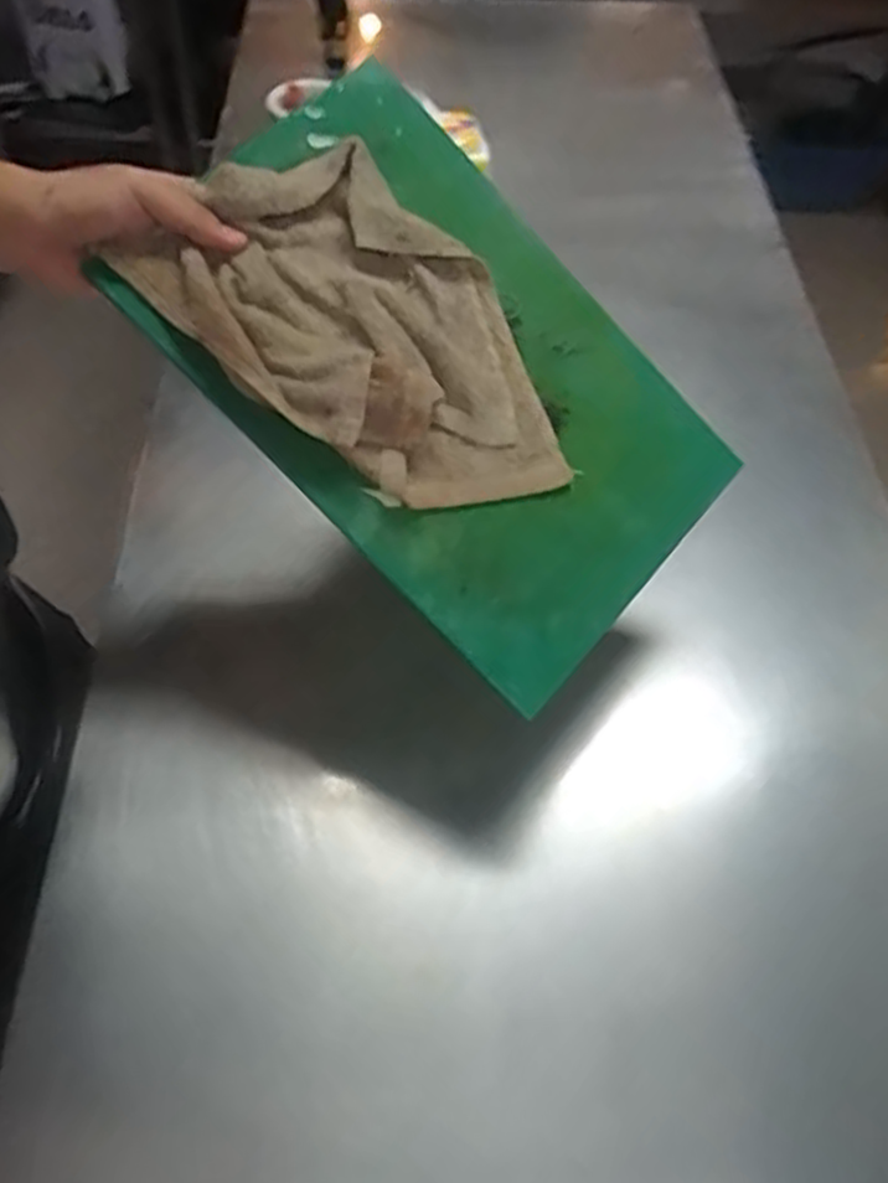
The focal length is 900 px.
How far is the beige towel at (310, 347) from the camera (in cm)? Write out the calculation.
Opposite edges: (213, 169), (539, 495)
Real span ~ 28.7 cm
Span in the image = sqrt((539 - 213)**2 + (495 - 169)**2) = 461 px
Distance = focal length * real span / span in the image = 900 * 28.7 / 461 = 56.0 cm
